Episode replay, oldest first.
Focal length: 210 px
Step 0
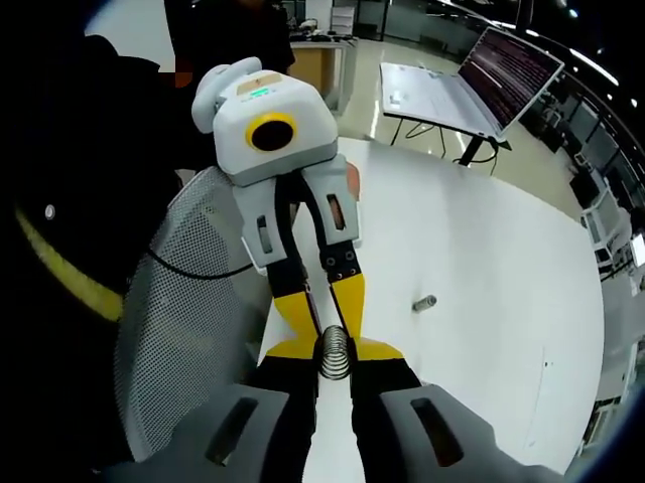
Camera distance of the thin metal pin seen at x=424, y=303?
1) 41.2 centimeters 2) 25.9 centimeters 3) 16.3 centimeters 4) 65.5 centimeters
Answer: 2
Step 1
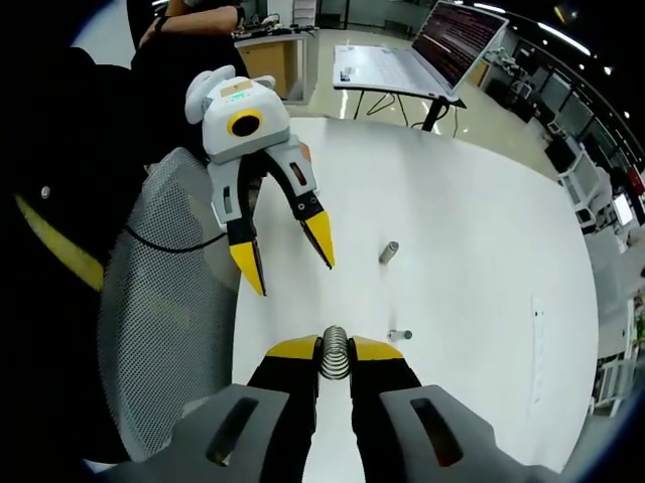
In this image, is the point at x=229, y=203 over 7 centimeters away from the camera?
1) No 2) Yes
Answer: 2
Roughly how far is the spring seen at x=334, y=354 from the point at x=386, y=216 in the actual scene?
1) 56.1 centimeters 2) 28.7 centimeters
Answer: 2
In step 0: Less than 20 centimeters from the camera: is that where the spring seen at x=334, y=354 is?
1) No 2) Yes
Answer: 2
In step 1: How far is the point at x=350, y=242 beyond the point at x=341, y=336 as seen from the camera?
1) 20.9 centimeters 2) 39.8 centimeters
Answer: 1
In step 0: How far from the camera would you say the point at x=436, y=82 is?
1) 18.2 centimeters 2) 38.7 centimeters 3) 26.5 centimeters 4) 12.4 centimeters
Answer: 2
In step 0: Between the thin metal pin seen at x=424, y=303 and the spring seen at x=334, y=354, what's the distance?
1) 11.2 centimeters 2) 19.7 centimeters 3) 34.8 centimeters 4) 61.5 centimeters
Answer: 2
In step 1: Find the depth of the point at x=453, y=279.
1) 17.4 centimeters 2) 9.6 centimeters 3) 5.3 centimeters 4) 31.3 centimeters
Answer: 4
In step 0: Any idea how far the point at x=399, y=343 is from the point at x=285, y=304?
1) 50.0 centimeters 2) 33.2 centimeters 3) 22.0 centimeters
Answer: 3
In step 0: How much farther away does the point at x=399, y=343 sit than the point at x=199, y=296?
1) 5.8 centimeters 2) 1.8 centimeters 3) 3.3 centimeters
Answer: 1
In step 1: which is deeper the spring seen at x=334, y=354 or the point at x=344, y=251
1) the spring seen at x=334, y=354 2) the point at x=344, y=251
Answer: 2
